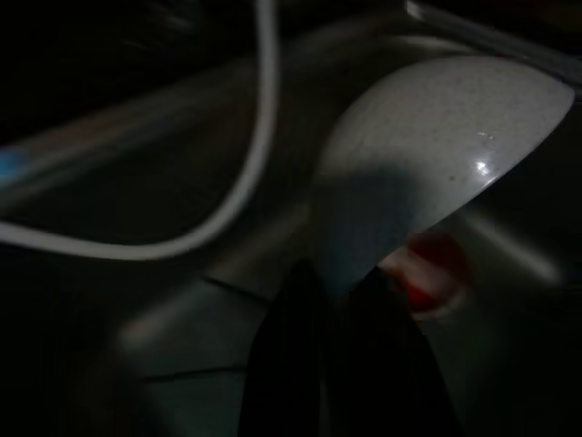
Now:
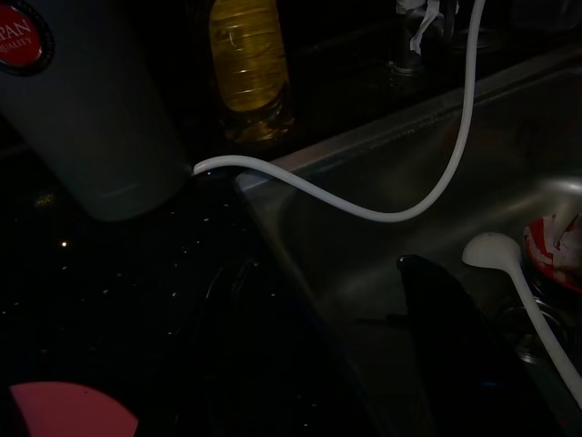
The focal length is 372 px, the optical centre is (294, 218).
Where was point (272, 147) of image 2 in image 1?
out of view
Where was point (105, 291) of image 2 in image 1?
out of view
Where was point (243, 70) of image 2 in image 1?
out of view
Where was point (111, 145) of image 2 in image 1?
out of view
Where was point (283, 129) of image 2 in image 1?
out of view
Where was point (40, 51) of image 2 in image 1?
out of view
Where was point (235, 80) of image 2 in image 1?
out of view
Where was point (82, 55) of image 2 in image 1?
out of view
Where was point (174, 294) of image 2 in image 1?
out of view
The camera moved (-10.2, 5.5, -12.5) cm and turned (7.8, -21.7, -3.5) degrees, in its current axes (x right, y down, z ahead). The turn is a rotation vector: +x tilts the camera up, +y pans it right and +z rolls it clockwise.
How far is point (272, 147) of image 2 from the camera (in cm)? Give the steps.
In image 1: out of view, so can't triangulate
Depth by eye ≈ 40.5 cm
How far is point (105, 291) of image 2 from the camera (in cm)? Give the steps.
In image 1: out of view, so can't triangulate
Depth by eye ≈ 26.2 cm
